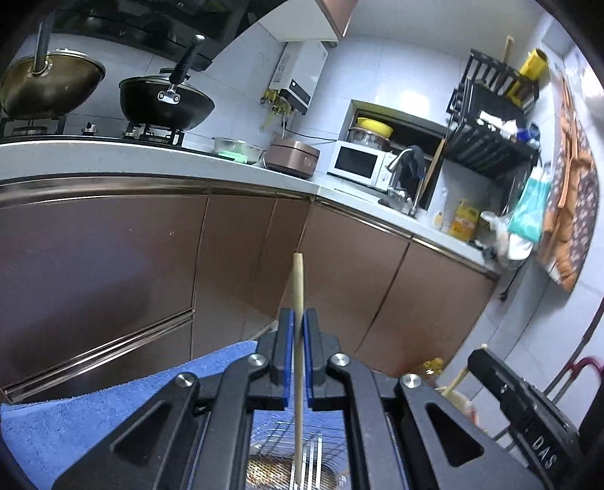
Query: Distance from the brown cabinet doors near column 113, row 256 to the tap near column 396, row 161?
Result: 1209 millimetres.
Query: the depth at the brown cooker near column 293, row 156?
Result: 1243 millimetres.
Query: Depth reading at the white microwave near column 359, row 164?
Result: 1374 millimetres.
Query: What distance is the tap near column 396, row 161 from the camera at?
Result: 1052 millimetres.
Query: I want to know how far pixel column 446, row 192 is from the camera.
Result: 1172 millimetres.
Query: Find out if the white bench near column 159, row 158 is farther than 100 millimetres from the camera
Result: Yes.
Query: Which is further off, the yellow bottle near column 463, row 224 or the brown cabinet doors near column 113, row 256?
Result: The yellow bottle.
